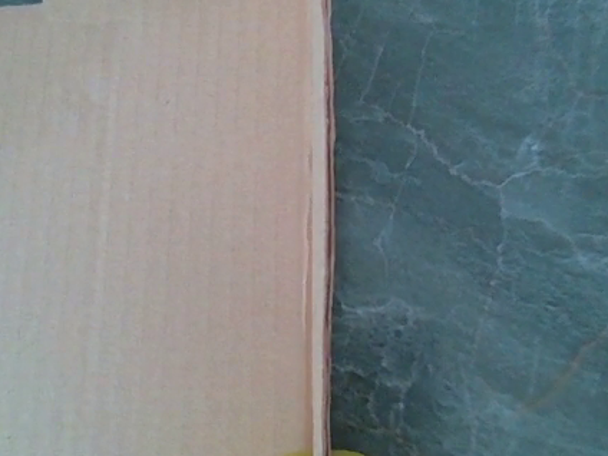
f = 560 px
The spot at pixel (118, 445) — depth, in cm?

Looks like 10.4 centimetres.

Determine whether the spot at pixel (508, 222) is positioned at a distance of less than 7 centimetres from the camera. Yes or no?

no

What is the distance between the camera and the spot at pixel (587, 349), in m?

Around 0.102 metres.

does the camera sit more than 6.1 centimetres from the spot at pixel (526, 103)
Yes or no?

yes

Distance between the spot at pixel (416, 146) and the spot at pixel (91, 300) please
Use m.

About 0.072 metres apart.

